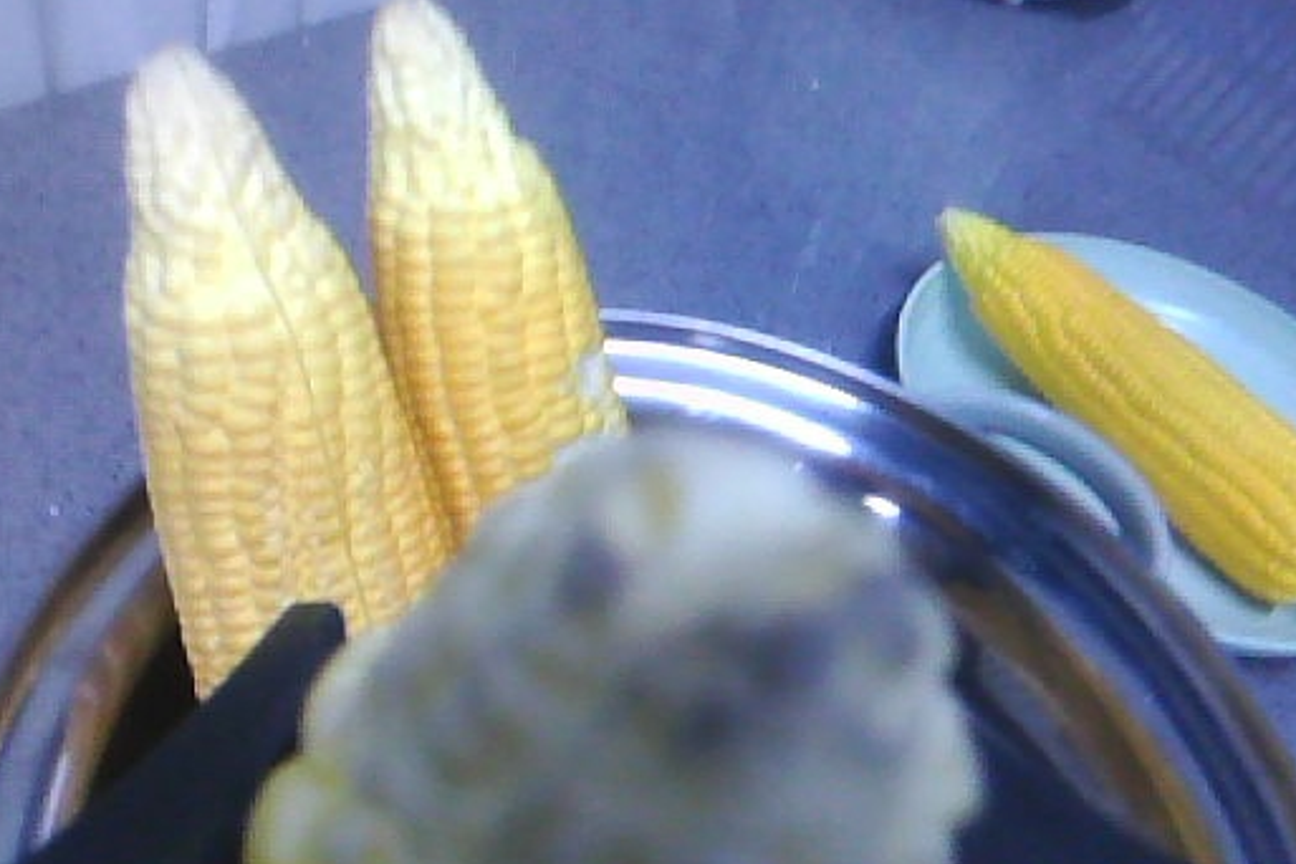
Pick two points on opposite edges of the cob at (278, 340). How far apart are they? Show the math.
Physical size ≈ 3.9 cm
Endpoints: (135, 388), (370, 310)
Size in pixels = √((370 - 135)² + (388 - 310)²) = 248 px
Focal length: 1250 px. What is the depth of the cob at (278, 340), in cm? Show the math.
Depth = focal length × physical size / size in pixels = 1250 × 3.9 / 248 = 19.7 cm
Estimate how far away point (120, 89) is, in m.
0.550
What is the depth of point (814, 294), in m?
0.526
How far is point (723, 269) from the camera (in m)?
0.528
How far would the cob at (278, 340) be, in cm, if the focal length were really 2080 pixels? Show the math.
Depth = focal length × physical size / size in pixels = 2080 × 3.9 / 248 = 32.7 cm
